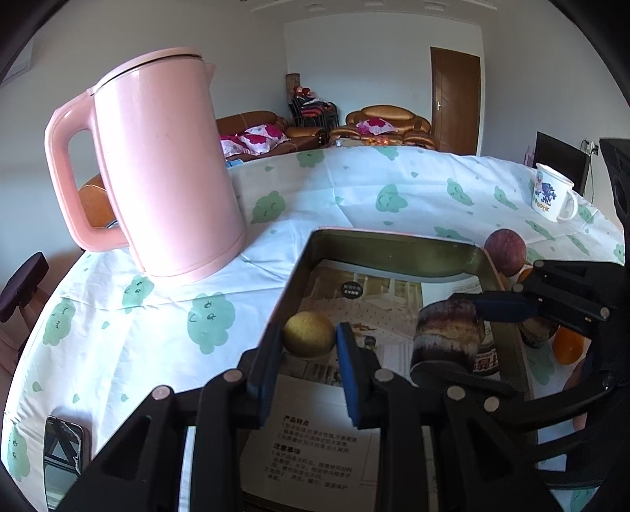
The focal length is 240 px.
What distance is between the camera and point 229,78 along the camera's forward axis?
236.2cm

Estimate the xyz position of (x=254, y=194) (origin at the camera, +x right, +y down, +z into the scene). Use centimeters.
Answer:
(-7.7, -10.9, 33.3)

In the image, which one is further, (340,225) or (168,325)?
(340,225)

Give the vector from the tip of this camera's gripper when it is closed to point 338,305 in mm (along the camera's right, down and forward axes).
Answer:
(24, -6, 60)

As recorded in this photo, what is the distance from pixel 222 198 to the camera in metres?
0.227

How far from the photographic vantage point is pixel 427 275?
0.201 meters

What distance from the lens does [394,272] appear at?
0.211m

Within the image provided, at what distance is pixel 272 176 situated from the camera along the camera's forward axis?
338 mm

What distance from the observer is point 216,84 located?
2.235 m

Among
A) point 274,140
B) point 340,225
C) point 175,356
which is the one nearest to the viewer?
point 175,356

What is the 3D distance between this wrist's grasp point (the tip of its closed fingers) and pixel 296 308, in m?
0.053

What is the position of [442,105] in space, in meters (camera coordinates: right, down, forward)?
(2.245, -2.743, 2.854)

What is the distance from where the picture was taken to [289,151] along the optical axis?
2479mm

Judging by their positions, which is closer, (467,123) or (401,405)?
(401,405)

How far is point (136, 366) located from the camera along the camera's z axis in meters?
0.152

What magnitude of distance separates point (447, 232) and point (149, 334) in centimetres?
34.5

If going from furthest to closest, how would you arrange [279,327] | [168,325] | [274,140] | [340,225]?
[274,140]
[340,225]
[168,325]
[279,327]

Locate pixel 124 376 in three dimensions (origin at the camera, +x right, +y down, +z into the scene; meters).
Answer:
(-0.153, 0.089, 0.142)

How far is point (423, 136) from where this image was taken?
8.956 ft

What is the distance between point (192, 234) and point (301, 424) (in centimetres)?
18.7

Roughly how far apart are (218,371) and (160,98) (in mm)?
219

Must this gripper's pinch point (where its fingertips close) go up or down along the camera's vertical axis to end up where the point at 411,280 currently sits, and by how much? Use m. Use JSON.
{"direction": "up", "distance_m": 0.025}

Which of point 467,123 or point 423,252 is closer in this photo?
point 423,252

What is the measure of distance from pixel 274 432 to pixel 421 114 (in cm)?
445.0

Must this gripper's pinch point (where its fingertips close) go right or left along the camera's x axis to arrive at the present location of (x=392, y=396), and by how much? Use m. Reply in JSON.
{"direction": "right", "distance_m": 0.027}

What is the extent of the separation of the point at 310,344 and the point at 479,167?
486 millimetres

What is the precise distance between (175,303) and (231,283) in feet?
0.199
